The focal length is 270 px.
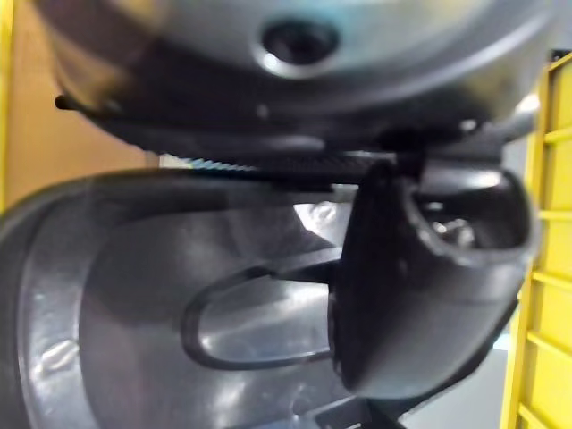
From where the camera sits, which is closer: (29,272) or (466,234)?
(466,234)

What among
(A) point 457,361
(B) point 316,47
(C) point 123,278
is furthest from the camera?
(C) point 123,278

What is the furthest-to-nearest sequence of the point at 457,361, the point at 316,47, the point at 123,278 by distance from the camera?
the point at 123,278 → the point at 457,361 → the point at 316,47

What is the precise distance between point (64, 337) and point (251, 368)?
62mm

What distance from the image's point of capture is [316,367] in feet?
0.39

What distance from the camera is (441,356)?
63 mm

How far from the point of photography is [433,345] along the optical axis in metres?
0.06

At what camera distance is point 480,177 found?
52mm

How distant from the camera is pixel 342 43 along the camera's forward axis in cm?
4.1

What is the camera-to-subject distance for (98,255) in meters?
0.08

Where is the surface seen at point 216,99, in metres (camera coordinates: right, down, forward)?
(-0.015, -0.024, 0.048)

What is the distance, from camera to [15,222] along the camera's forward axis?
72 millimetres

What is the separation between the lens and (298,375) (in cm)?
11.5

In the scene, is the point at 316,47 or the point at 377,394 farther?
the point at 377,394

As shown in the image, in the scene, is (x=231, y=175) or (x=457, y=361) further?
(x=231, y=175)

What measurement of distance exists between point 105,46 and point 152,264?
65 mm

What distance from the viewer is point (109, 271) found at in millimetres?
85

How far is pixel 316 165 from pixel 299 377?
0.296 ft

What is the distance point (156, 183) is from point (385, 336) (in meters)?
0.08

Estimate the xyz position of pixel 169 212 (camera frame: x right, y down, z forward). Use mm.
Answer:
(-44, -6, 90)

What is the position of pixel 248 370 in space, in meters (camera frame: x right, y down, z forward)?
(-0.020, 0.055, 0.106)

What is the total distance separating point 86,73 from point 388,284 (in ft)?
0.24

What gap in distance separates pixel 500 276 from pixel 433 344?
2.2cm
